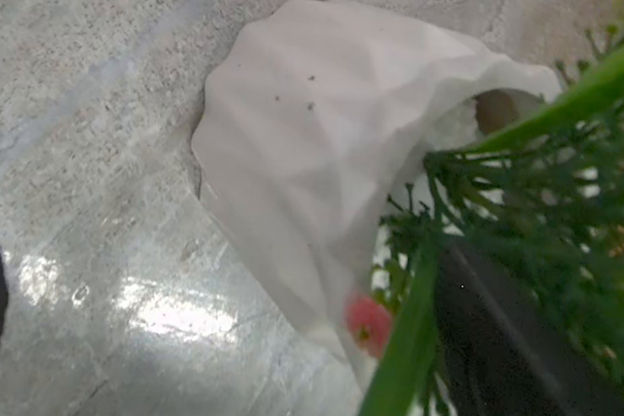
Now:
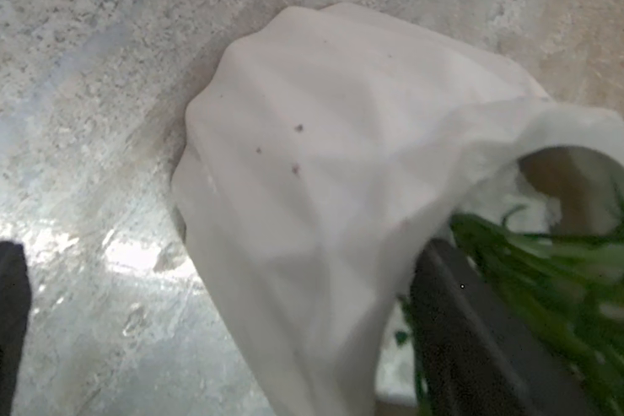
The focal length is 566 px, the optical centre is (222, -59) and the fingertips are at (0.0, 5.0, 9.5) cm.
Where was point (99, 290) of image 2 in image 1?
[165, 216]
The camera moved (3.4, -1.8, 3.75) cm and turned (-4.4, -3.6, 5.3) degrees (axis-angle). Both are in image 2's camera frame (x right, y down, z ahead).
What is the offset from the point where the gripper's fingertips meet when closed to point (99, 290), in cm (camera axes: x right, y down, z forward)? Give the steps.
Match in image 1: (165, 216)
Lens distortion: small
Without the rotation = (165, 216) rotated by (4.4, 3.6, -5.3) degrees = (225, 166)
Shift in x = 225 - 99 = 126 px
Pixels from centre = 225 - 222 = 3 px
Depth = (focal length * move right - pixels from centre * move ahead) / shift = (566 * 3.4 - 3 * 3.75) / 126 = (1924.4 - 11.25) / 126 = 1913.15 / 126 = 15.2 cm
Right of the camera: about -3.3 cm
Down from the camera: about 8.8 cm
From the fingertips = (right, down, depth) - fingertips = (-3.3, 8.8, 15.2) - (0.0, 5.0, 9.5) = (-3.3, 3.8, 5.7) cm
Between the fingers? no
